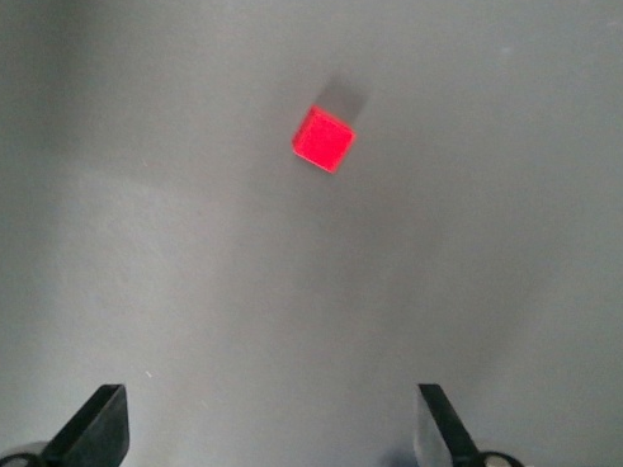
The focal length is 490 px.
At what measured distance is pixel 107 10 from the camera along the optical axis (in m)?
0.349

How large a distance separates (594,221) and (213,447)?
46.3 centimetres

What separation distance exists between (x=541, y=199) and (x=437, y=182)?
101 mm

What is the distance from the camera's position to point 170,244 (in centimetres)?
43.7

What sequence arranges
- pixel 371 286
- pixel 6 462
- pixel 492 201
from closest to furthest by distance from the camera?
pixel 6 462 < pixel 492 201 < pixel 371 286

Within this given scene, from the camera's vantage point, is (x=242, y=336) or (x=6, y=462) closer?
(x=6, y=462)

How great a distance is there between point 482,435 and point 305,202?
37.1 centimetres

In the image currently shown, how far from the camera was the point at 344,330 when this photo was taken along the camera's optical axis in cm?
49.7

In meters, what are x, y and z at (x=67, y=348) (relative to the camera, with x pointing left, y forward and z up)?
(0.242, 0.478, -0.114)

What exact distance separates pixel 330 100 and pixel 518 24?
6.10 inches

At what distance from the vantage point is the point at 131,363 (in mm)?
493

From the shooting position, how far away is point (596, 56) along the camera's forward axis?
1.302 feet

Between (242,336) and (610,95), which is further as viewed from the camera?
(242,336)

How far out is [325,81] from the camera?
1.269 ft

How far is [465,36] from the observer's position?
381 millimetres

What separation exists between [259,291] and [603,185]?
329 mm

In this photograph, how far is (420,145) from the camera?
417 millimetres

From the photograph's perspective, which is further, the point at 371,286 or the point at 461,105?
the point at 371,286

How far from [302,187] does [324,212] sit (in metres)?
0.031

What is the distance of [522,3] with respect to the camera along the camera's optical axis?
14.72 inches

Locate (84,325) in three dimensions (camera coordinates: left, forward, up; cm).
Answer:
(22.1, 46.8, -8.9)

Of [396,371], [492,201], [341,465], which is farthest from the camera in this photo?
[341,465]

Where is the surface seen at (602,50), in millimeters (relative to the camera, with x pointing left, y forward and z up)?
(-232, 395, 146)
